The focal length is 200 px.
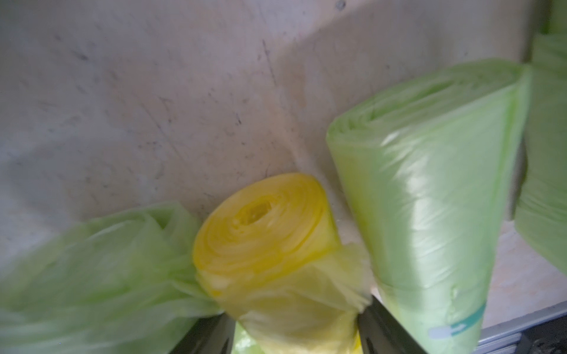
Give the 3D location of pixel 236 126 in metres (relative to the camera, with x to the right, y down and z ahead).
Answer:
(-0.020, -0.022, 0.075)

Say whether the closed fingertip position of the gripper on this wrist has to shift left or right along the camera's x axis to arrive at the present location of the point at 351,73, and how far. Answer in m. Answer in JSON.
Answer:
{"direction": "right", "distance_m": 0.022}

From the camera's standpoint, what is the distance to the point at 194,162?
0.08m

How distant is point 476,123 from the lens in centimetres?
5.3

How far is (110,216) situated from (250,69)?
8.0cm

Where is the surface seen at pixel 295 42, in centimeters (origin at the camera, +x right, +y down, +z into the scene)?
(0.2, -4.4, 6.4)

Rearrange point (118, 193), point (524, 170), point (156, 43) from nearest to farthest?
point (156, 43)
point (118, 193)
point (524, 170)

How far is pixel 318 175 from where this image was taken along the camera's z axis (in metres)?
0.09

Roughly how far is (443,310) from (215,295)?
0.09 metres

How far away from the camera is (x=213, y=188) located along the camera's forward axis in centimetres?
8.7

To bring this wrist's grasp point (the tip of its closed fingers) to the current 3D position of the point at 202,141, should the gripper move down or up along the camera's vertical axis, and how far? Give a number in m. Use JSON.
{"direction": "up", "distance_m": 0.067}

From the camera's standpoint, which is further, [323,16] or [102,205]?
[102,205]

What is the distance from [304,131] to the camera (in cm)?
7.9

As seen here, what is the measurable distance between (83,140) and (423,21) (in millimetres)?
124

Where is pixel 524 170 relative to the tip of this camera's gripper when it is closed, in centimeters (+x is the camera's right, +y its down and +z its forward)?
(12.1, -5.9, 0.8)

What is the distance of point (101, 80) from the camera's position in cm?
6.3

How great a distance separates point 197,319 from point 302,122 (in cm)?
7.7

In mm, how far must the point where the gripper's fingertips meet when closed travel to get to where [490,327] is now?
240

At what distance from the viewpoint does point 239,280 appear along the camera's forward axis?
6.2cm

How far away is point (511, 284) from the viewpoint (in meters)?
0.16

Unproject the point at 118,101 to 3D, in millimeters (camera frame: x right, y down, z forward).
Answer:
(-58, -27, 67)

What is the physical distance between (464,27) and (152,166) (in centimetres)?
12.3

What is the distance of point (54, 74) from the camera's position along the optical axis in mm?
61

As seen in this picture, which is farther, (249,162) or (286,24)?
(249,162)

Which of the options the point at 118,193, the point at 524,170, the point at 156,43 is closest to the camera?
the point at 156,43

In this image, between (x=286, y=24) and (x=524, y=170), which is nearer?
(x=286, y=24)
